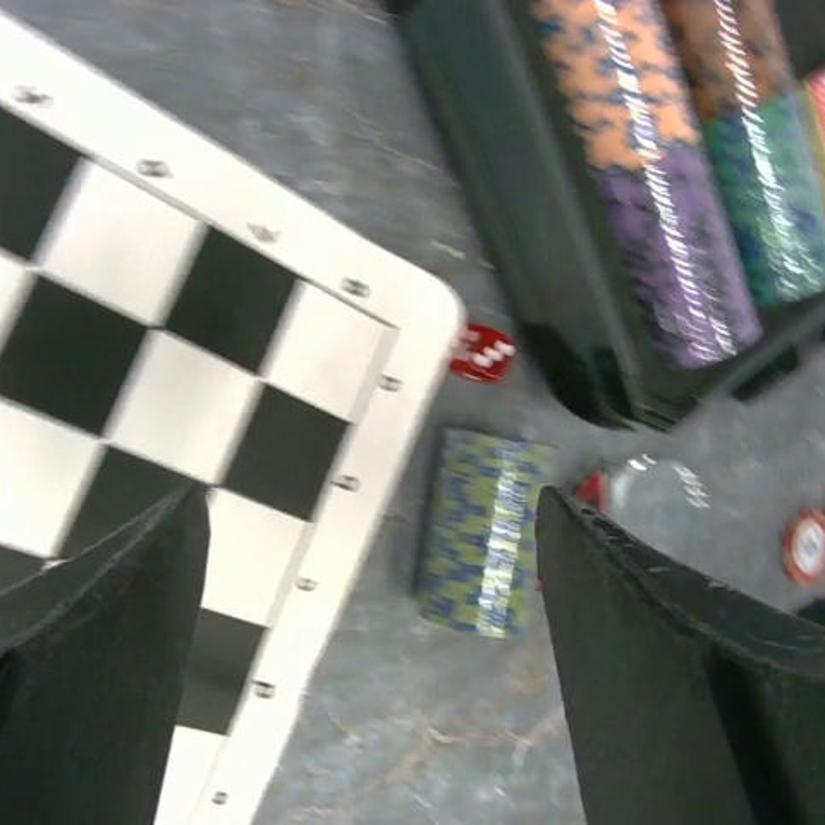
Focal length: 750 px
Along the approach direction, how far is the red die past the fingertips?
(A) 7.1cm
(B) 10.6cm
B
If the gripper were to line up with the red die, would it shift left or right?
(A) right
(B) left
A
